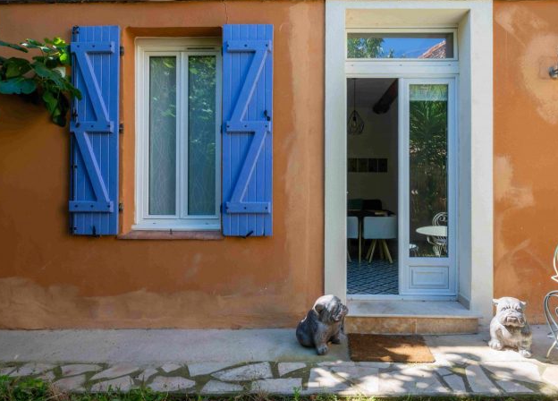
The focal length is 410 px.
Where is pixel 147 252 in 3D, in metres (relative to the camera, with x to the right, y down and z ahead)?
(-1.18, 0.47, 3.78)

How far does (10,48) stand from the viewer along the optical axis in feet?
12.5

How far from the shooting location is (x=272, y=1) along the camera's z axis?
12.1ft

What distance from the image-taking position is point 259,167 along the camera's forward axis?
367 centimetres

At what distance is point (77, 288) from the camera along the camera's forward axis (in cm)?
384

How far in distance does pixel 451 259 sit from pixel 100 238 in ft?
10.9

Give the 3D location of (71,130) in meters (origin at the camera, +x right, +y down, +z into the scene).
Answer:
(-1.84, -0.63, 3.72)

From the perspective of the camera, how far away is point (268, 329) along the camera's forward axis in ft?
12.2

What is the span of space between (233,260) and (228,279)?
0.58 feet

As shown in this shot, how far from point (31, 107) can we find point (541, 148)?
15.2ft

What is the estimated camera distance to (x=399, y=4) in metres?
3.63

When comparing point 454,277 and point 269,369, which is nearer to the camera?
point 269,369

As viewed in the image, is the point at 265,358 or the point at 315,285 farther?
the point at 315,285

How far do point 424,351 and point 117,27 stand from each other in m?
3.80

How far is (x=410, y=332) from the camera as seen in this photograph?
3.59 m

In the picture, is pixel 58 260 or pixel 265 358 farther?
pixel 58 260

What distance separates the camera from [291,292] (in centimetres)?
372

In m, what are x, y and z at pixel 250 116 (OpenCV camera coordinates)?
(-0.25, -0.75, 3.68)

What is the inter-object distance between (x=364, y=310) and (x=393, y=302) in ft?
1.31

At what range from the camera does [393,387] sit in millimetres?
2687

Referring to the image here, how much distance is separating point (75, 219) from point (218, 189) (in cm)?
129
